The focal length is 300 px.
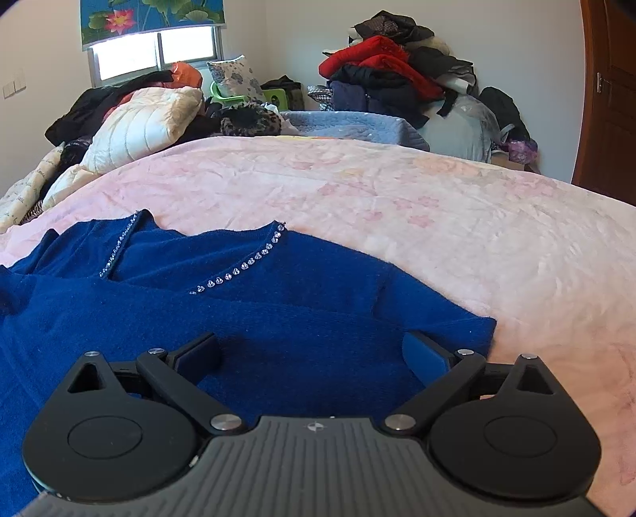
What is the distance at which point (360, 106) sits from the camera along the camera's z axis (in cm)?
129.2

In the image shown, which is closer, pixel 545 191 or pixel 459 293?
pixel 459 293

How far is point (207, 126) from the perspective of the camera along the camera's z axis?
660mm

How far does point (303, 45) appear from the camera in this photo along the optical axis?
79.55 inches

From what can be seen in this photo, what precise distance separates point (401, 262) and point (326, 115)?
0.668 m

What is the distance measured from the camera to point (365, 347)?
0.454 feet

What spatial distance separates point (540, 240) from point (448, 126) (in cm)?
139.9

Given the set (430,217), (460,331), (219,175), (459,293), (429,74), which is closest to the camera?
(460,331)

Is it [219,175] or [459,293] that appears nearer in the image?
[459,293]

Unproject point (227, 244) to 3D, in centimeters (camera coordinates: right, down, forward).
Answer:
(-6.8, -1.6, 22.5)

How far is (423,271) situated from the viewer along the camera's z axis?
0.192m

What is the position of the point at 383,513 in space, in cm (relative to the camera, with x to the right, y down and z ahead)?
(1.1, 3.8, 3.3)

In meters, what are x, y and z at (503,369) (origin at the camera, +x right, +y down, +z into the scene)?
(0.060, 0.033, 0.076)

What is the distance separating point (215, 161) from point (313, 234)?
290 mm

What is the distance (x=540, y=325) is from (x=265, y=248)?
0.640 feet

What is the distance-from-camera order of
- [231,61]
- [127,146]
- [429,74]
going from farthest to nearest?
[231,61] → [429,74] → [127,146]

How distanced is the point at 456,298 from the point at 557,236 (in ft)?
0.508

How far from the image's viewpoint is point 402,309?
0.160 meters

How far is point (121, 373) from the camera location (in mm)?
75

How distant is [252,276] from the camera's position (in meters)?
0.190

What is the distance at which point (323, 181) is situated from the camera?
1.049ft

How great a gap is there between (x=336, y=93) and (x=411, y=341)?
5.041 feet
